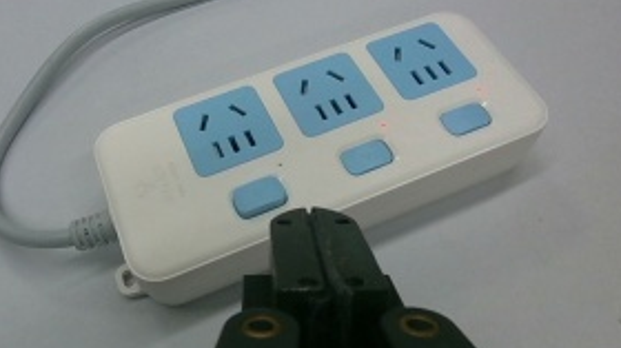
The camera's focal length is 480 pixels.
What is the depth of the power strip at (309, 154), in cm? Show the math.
Actual size ≈ 16.4 cm
Edge pixels: (115, 226), (519, 77)
Apparent size = √((519 - 115)² + (226 - 77)²) = 431 px
Distance = focal length × actual size / apparent size = 480 × 16.4 / 431 = 18.3 cm
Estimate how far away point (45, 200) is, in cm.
20.7
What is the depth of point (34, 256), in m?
0.195
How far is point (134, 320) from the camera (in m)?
0.180
